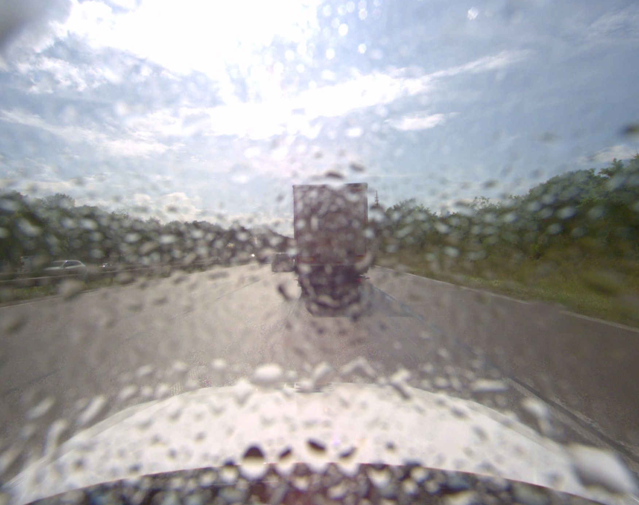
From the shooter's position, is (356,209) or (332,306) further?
(356,209)

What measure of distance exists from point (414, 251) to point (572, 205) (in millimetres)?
29205

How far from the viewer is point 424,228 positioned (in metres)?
52.6

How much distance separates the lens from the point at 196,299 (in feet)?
37.6

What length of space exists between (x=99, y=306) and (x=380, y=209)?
910 centimetres

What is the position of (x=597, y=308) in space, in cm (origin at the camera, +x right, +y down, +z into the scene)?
(654, 130, 885)

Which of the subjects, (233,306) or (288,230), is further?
(288,230)

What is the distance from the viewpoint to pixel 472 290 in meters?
13.4

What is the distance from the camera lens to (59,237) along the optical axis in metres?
48.9

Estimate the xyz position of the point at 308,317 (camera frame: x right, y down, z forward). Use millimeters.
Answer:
(-277, 1481, 8173)

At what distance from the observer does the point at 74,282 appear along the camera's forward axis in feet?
48.2

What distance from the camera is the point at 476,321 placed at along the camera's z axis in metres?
7.75

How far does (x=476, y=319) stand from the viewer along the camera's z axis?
7837 mm

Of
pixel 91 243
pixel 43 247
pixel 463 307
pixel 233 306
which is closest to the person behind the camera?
pixel 463 307

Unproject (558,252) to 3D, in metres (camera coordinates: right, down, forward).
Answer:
(13.86, -0.04, 21.65)

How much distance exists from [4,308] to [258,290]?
8.11 meters

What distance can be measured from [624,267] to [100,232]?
7380cm

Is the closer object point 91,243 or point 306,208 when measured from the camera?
point 306,208

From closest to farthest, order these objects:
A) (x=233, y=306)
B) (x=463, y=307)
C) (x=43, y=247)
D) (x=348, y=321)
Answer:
(x=348, y=321)
(x=463, y=307)
(x=233, y=306)
(x=43, y=247)

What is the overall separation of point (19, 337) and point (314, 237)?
27.1 feet

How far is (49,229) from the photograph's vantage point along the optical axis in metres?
47.4

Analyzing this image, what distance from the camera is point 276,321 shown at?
25.7 feet

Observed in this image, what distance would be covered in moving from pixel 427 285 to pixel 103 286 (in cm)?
1476
